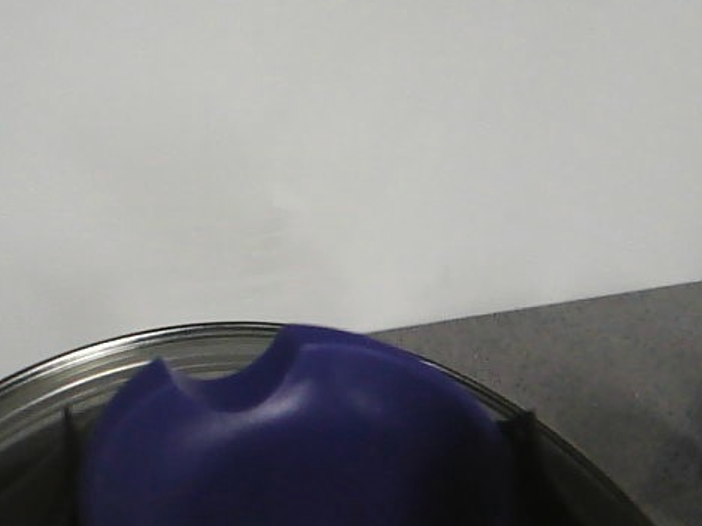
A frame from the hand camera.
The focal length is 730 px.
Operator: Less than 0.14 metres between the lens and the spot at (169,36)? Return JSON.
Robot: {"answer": false}
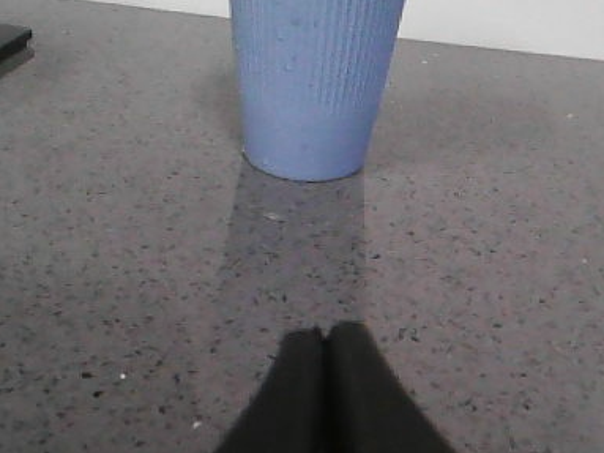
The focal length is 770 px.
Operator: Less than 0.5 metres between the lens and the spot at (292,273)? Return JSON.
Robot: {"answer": true}
